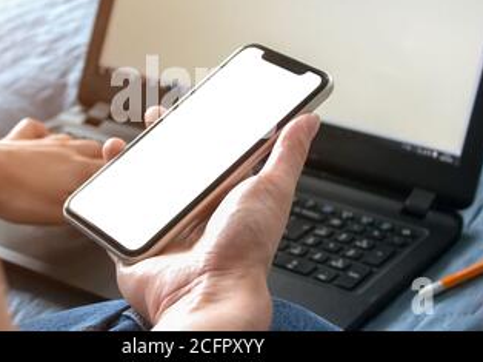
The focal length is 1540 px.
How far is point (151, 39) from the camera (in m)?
0.931
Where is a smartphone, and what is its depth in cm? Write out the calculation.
Position in the image: (194, 153)
Opposite edges: (89, 236), (302, 63)
Span in pixels = sqrt((302 - 89)**2 + (236 - 63)**2) = 274 px
True span ~ 13.0 cm
Distance = focal length * true span / span in pixels = 1540 * 13.0 / 274 = 73.1 cm
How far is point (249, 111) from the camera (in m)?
0.736
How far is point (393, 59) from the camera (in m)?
0.849
